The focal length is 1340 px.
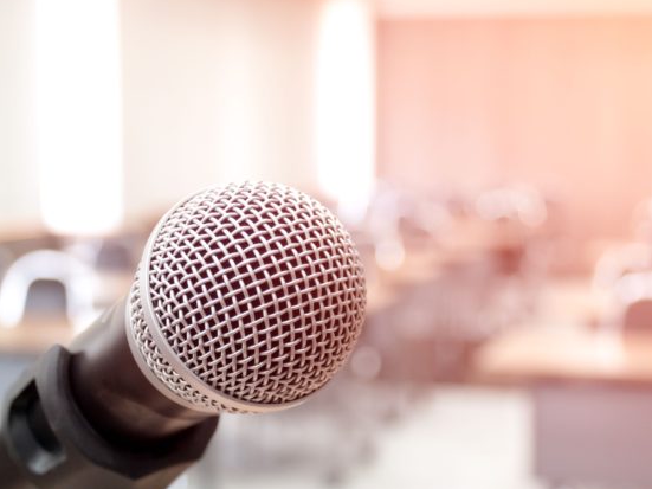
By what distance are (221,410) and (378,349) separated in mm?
6527

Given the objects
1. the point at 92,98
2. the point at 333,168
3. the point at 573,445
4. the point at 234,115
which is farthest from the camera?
the point at 333,168

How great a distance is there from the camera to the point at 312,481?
574 centimetres

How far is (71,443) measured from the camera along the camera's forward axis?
72 cm

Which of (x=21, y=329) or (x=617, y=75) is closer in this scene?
(x=21, y=329)

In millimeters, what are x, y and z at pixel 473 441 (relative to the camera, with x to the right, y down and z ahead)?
(739, 982, 6620)

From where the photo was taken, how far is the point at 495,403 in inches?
298

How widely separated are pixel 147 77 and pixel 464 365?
9.60 ft

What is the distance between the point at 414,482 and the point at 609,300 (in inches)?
45.6

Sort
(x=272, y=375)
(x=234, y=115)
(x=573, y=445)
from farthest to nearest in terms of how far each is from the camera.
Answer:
(x=234, y=115), (x=573, y=445), (x=272, y=375)

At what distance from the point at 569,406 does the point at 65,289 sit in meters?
2.10

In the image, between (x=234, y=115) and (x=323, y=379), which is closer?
(x=323, y=379)

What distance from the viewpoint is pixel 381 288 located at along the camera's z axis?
6.09 meters

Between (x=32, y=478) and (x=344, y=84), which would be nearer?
(x=32, y=478)

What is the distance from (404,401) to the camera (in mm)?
7477

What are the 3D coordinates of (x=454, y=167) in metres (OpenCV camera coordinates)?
(1.49, -0.89, 15.42)

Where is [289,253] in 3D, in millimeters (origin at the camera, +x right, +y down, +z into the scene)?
(-19, 5, 686)

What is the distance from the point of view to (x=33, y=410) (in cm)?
76

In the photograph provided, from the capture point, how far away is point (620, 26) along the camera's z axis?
1485cm

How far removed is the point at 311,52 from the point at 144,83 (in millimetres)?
4512

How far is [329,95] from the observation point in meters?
14.2

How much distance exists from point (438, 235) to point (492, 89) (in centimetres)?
525

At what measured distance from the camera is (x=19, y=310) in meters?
5.44
